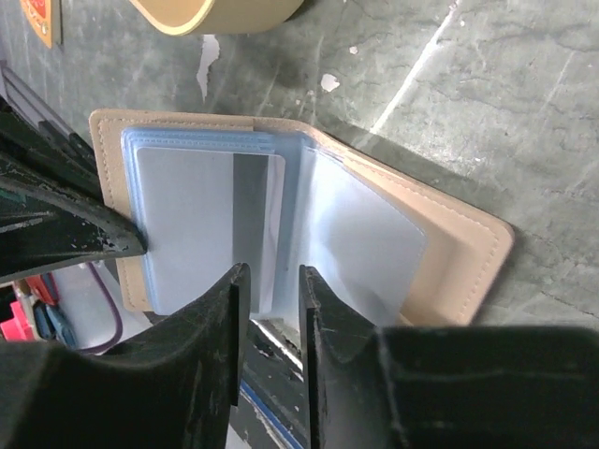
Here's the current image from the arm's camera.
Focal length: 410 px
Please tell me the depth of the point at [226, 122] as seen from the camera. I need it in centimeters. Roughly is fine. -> 15 centimeters
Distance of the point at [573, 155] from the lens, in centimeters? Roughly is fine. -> 10 centimeters
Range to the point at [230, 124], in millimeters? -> 148 millimeters
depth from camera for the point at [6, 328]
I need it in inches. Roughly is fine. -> 48 inches
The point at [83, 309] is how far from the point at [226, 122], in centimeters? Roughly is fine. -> 57 centimeters
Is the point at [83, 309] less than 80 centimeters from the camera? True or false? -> true
